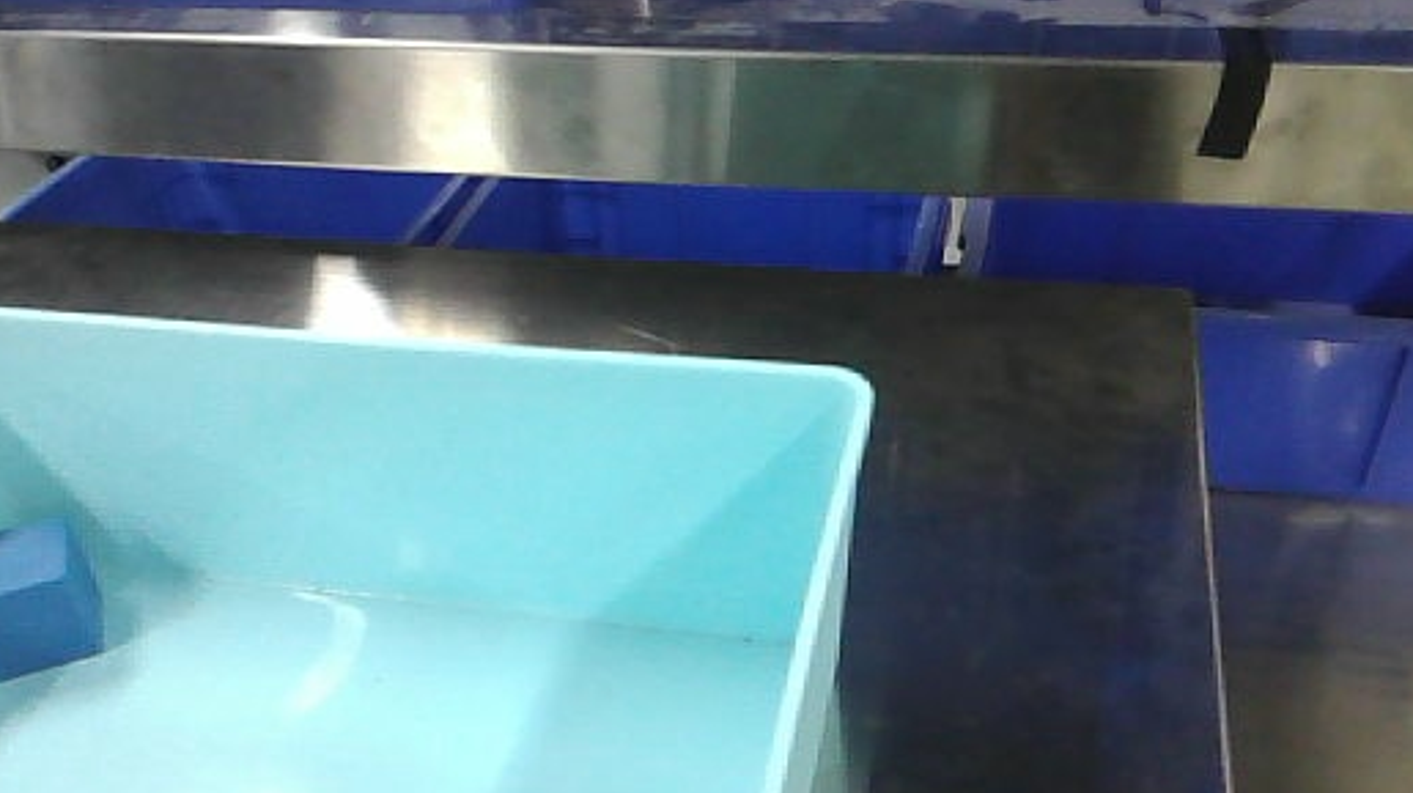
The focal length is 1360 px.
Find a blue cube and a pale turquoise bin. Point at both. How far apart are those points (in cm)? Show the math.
Blue cube: at (28, 602), depth ≈ 43.0 cm
Pale turquoise bin: at (503, 599), depth ≈ 45.6 cm
Difference across the image ≈ 14.5 cm
Depth difference = 45.6 - 43.0 = 2.6 cm
Distance = √(difference across the image² + depth difference²) = √(14.5² + 2.6²) = 14.7 cm
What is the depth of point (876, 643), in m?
0.441
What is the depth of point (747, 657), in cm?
43.6
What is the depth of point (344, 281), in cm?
66.3
